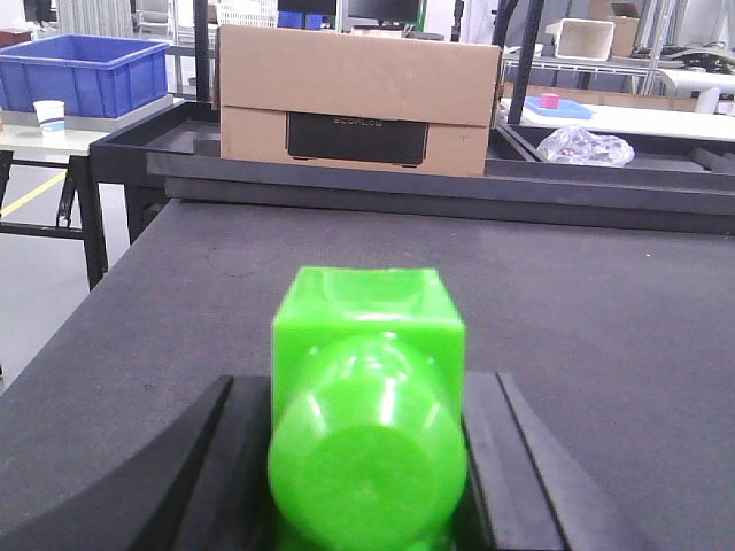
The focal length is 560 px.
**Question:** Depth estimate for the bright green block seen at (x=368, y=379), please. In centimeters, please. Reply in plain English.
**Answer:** 8.0 cm, roughly.

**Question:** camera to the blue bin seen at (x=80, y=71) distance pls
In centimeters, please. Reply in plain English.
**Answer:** That's 145.2 cm.

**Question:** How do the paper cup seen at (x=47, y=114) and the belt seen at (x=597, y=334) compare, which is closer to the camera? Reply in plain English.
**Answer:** The belt is nearer the lens.

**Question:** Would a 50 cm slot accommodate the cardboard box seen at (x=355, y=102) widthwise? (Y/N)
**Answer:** Y

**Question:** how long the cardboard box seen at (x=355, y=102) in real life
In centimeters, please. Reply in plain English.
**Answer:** close to 44.8 cm

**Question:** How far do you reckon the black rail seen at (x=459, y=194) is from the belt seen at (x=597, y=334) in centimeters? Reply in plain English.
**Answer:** Looks like 37.1 cm.

